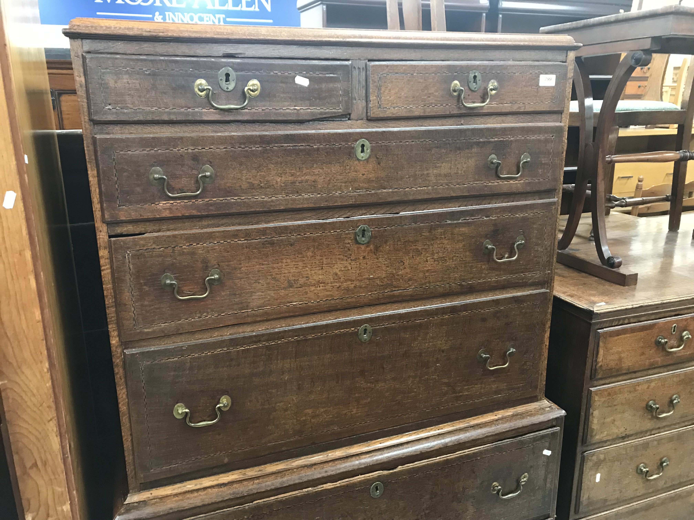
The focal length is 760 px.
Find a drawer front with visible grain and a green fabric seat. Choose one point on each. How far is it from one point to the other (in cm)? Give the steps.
Drawer front with visible grain: pixel (321, 169), depth ≈ 166.9 cm
Green fabric seat: pixel (630, 106), depth ≈ 264.9 cm
Gap in the image plane ≈ 109.9 cm
Depth gap = 264.9 − 166.9 = 98.0 cm
Straight-line distance = √(gap in the image plane² + depth gap²) = √(109.9² + 98.0²) = 147.2 cm
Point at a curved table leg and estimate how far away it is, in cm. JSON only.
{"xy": [605, 150], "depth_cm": 220.5}
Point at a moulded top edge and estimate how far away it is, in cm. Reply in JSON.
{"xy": [302, 35], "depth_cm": 158.5}
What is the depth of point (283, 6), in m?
3.47
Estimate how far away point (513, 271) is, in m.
1.89
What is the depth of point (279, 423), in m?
1.79
